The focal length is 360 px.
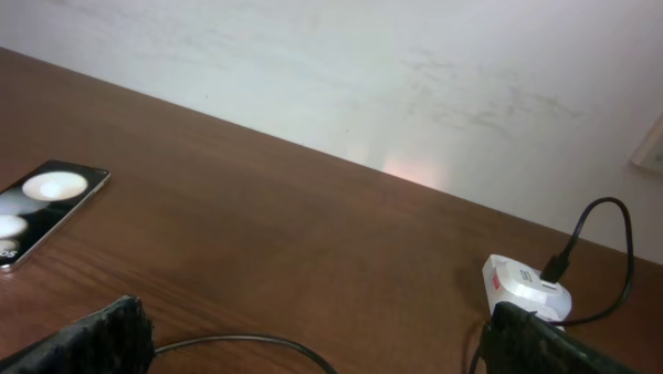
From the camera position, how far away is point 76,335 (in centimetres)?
6.8

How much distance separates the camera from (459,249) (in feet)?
1.569

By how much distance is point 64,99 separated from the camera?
570 mm

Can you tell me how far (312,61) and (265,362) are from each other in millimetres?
457

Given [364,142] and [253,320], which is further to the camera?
[364,142]

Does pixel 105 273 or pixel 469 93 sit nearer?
pixel 105 273

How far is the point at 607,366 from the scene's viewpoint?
62mm

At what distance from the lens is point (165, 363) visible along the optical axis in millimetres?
248

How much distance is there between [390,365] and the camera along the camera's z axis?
295 millimetres

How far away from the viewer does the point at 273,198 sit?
1.545ft

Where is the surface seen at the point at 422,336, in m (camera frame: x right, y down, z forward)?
(0.083, 0.137, 0.332)

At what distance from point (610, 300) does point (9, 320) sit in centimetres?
62.8

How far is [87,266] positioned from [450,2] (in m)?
0.538

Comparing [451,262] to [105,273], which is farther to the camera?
[451,262]

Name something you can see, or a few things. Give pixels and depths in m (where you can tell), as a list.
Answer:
- cable [245,338]
- pale wall [358,63]: 0.565 m

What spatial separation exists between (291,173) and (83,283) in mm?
311

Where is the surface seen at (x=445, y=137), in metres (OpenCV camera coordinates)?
(0.185, -0.080, 0.585)

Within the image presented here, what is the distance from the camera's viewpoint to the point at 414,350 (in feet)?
1.035
